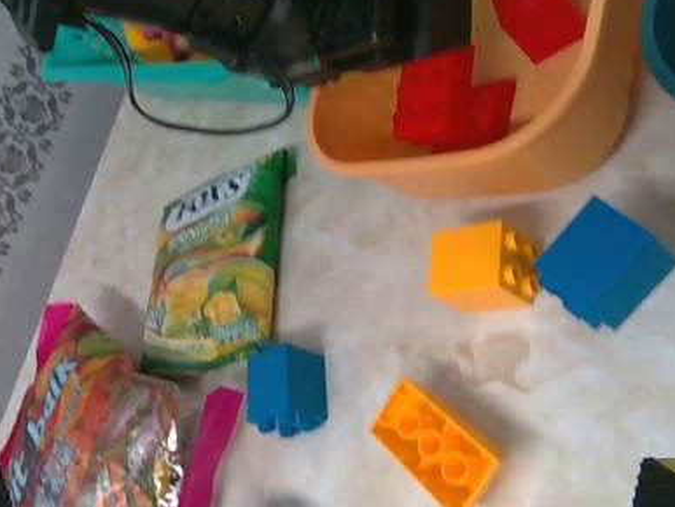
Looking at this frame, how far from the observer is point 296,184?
1.550 ft

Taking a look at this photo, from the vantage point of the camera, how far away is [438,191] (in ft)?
1.15

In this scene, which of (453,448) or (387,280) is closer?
(453,448)

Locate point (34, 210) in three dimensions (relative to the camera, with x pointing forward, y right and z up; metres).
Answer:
(0.729, -0.326, 0.046)

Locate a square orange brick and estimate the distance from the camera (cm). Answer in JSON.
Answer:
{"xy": [481, 263], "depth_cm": 30.8}

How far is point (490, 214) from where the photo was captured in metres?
0.35

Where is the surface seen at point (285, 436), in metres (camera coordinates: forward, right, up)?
(0.389, -0.029, -0.103)

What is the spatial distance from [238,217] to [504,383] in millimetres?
221

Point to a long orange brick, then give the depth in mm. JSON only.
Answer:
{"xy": [434, 450], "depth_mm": 311}

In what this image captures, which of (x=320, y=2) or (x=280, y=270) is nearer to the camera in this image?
(x=320, y=2)

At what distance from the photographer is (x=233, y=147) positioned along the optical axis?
0.55 metres

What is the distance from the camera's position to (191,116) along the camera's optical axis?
0.61m

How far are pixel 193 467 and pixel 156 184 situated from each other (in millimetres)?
297

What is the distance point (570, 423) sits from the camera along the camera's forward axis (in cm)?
28.9

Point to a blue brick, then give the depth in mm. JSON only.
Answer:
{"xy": [604, 259], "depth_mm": 270}

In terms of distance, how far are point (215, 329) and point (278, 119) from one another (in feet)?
0.54

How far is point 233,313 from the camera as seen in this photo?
43.3 cm

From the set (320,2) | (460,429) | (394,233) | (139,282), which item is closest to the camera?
(320,2)

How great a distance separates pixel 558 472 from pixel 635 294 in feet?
0.26

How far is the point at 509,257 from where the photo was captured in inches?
12.09
